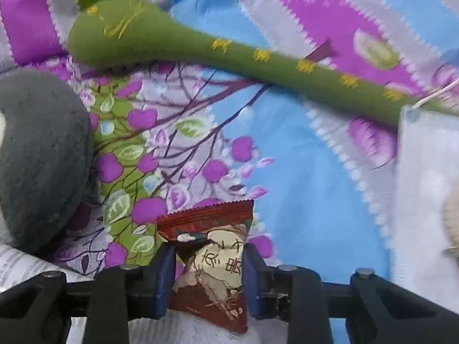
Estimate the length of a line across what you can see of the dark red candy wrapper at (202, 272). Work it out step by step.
Actual size ~ 5.3 cm
Edges: (200, 317), (205, 207)
Size in pixels = sqrt((205 - 200)**2 + (317 - 207)**2) = 110 px
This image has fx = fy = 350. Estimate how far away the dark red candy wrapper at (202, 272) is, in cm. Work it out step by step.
Depth = focal length * actual size / size in pixels = 350 * 5.3 / 110 = 16.9 cm
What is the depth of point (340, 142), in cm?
25.2
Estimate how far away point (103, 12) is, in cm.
32.4
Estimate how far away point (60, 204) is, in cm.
21.0
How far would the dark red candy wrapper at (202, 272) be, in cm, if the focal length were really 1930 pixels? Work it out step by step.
Depth = focal length * actual size / size in pixels = 1930 * 5.3 / 110 = 93.0 cm
